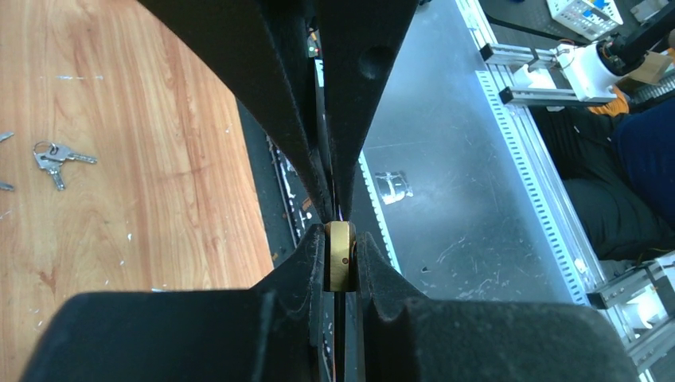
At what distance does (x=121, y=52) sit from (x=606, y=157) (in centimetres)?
103.8

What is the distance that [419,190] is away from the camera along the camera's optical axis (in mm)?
529

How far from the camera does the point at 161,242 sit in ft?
1.17

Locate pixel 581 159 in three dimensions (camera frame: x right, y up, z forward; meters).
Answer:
(0.587, 0.086, 0.839)

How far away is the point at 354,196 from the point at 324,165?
1.157ft

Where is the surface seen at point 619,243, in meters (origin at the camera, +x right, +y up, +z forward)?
(0.627, -0.112, 0.772)

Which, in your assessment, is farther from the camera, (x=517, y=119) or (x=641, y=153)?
(x=641, y=153)

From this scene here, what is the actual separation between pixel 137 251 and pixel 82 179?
0.300 feet

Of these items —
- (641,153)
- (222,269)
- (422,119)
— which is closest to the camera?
(222,269)

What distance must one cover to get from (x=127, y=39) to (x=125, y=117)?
4.28 inches

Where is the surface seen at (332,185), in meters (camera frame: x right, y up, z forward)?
(-0.004, 0.003, 0.125)

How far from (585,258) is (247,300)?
31.11 inches

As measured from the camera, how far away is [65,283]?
0.31m

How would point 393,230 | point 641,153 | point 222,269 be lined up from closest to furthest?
point 222,269 → point 393,230 → point 641,153

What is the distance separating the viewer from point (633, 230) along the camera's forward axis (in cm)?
77.6

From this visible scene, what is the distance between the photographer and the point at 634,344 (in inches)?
23.93

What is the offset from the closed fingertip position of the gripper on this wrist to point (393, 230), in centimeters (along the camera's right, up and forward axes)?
(7.1, -3.2, 33.4)

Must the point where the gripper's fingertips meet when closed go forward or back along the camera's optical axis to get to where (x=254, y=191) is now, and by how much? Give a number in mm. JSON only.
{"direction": "forward", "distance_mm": 268}

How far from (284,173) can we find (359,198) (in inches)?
4.25

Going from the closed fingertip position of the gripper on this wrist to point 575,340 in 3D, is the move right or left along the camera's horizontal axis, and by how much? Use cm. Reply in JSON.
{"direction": "right", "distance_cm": 2.3}

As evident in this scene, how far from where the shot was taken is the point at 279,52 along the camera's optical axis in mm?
71

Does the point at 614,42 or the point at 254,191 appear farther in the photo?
the point at 614,42

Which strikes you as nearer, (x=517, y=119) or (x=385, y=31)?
(x=385, y=31)

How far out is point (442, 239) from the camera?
0.52 metres

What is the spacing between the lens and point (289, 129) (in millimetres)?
92

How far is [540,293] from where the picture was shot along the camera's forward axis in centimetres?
56.8

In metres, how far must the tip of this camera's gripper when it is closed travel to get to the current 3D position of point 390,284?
0.06
